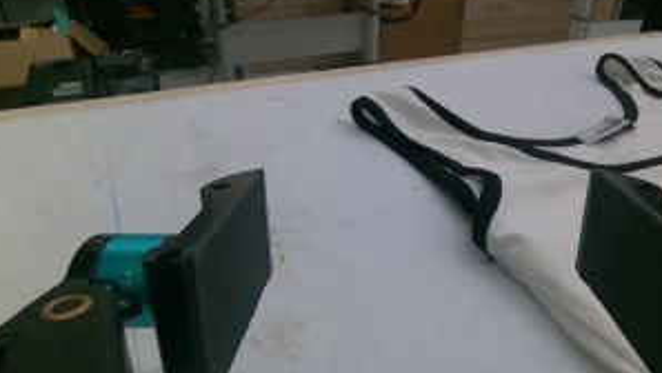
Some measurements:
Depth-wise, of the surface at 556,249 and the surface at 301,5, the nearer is the surface at 556,249.
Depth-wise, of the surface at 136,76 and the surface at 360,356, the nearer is the surface at 360,356.
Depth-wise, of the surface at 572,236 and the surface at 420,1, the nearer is the surface at 572,236.
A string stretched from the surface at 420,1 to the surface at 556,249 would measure 216.7 cm.
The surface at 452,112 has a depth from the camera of 35.1 cm.
